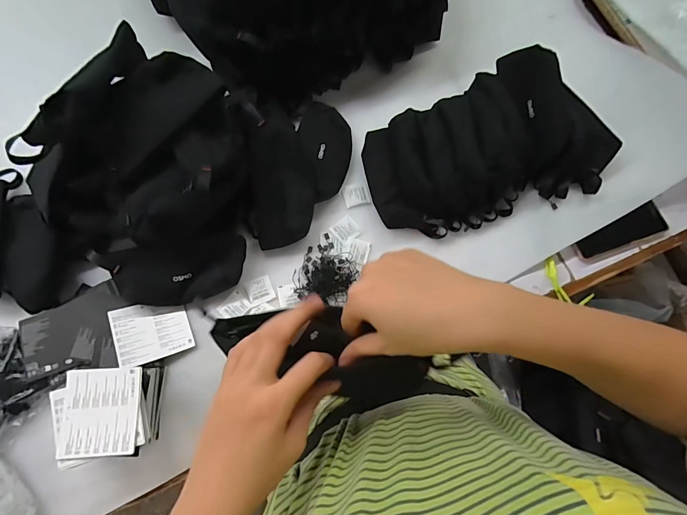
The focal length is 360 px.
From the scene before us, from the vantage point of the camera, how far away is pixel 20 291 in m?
0.532

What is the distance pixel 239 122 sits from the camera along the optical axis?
20.88 inches

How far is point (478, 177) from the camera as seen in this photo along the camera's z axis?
1.809 ft

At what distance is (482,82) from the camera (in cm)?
58.8

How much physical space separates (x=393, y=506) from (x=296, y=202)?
0.428 meters

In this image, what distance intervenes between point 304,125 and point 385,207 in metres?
0.197

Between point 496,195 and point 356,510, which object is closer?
point 356,510

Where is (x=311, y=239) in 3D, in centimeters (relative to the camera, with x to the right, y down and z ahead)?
(-5.3, -2.9, 59.2)

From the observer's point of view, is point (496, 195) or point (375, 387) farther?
point (496, 195)

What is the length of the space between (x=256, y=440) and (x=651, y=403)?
0.274 m

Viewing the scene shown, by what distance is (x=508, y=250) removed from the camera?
0.587m

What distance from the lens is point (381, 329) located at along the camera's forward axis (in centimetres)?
25.5

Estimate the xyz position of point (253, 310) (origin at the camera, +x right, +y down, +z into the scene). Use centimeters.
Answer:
(-14.0, 8.2, 55.9)

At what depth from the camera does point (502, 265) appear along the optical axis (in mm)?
579

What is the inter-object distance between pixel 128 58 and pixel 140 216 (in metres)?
0.206

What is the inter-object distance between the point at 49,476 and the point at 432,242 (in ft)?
2.133

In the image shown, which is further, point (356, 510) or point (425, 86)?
point (425, 86)

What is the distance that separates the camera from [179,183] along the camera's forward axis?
47.4 cm

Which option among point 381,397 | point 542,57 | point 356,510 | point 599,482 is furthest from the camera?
point 542,57

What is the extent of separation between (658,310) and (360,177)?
0.478m

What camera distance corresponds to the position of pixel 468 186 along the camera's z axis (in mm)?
559

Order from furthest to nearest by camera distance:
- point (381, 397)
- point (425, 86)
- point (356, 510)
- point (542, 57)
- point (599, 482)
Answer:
point (425, 86) > point (542, 57) > point (381, 397) > point (356, 510) > point (599, 482)

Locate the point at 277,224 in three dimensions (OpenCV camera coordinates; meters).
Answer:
(-0.103, -0.051, 0.561)
